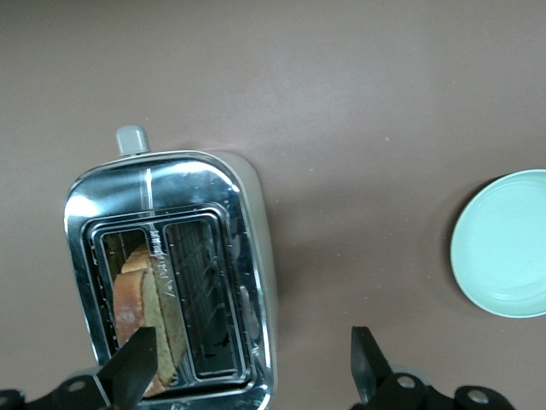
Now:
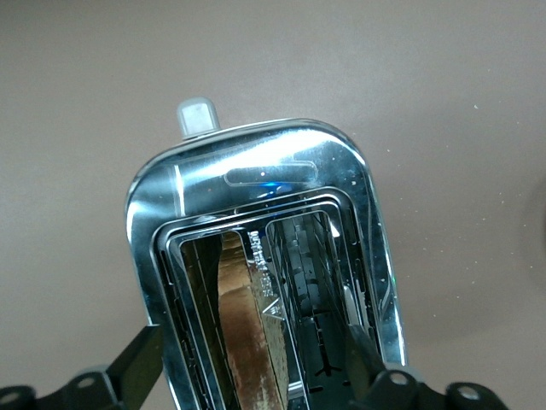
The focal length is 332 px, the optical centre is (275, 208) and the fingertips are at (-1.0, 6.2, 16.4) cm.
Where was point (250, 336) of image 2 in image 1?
[130, 302]
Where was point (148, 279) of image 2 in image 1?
[77, 259]
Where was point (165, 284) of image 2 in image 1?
[90, 263]
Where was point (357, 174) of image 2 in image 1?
[229, 195]
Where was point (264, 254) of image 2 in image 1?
[162, 247]
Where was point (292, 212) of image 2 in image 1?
[184, 219]
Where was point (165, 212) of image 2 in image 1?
[91, 212]
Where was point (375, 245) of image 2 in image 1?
[243, 248]
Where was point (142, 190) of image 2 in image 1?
[76, 194]
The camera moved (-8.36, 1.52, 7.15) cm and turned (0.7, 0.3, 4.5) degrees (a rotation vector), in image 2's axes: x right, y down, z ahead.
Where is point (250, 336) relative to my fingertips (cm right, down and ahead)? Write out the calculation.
In image 1: (130, 302)
Lens distortion: small
Without the rotation = (130, 302) rotated by (-0.7, -0.3, -4.5) degrees = (135, 318)
Shift in x = 135 - 250 = -115 px
Pixels from centre = 135 - 275 = -140 px
Depth = (focal length * move right - pixels from centre * move ahead) / shift = (332 * (-8.36) - (-140) * 7.15) / (-115) = (-2775.52 - (-1001)) / (-115) = -1774.52 / (-115) = 15.4 cm
Right of the camera = (x - centre x) * depth / focal length = (250 - 275) * 15.4 / 332 = -1.2 cm
Down from the camera = (y - centre y) * depth / focal length = (336 - 208) * 15.4 / 332 = 5.9 cm
Offset = (right, down, depth) - fingertips = (-1.2, 5.9, 15.4) - (-1.0, 6.2, 16.4) = (-0.2, -0.3, -1.0) cm
Between the fingers? yes
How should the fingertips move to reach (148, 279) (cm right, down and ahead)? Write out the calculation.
In image 1: (77, 259)
Lens distortion: small
Without the rotation = (77, 259) rotated by (-0.7, -0.3, -4.5) degrees = (79, 279)
Shift in x = 79 - 148 = -69 px
Pixels from centre = 79 - 275 = -196 px
Depth = (focal length * move right - pixels from centre * move ahead) / shift = (332 * (-8.36) - (-196) * 7.15) / (-69) = (-2775.52 - (-1401.4)) / (-69) = -1374.12 / (-69) = 19.9 cm
Right of the camera: about -7.8 cm
Down from the camera: about 4.3 cm
Offset = (right, down, depth) - fingertips = (-7.8, 4.3, 19.9) - (-1.0, 6.2, 16.4) = (-6.8, -1.9, 3.5) cm
Between the fingers? no
